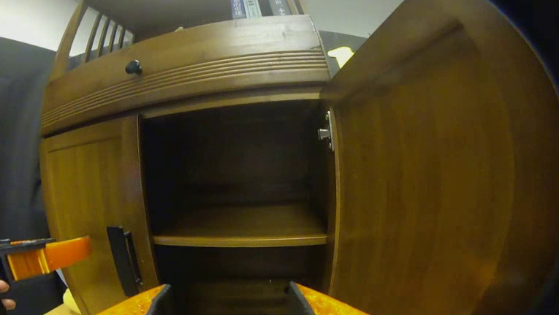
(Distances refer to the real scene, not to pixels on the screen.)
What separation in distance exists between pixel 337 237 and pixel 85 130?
443 millimetres

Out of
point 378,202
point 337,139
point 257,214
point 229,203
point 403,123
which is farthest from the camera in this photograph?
point 229,203

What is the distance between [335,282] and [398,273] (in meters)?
0.162

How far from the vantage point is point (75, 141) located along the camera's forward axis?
30.1 cm

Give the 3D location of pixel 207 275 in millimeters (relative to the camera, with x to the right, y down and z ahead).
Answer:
(-218, 432, 638)

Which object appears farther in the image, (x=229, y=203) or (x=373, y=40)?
(x=229, y=203)

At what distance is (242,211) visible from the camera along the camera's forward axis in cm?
50.4

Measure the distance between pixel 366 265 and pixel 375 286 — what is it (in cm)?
3.0

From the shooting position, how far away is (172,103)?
306 mm

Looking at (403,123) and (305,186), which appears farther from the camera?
(305,186)

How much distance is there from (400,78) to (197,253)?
2.402 ft

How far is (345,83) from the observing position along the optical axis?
22.3 cm

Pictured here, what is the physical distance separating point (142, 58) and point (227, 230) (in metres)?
0.354

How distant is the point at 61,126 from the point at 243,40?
14.65 inches

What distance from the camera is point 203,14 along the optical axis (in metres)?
0.662

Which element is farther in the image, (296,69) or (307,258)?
(307,258)

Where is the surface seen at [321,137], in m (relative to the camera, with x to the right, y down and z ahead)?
(0.056, -0.030, 0.307)

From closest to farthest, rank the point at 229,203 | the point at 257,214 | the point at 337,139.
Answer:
the point at 337,139, the point at 257,214, the point at 229,203

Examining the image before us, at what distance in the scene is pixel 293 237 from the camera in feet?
1.012

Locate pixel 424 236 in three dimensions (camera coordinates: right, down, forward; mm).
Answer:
(90, 47, 114)

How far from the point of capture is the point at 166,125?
397mm

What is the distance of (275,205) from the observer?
1.834ft

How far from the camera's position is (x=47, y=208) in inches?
11.72
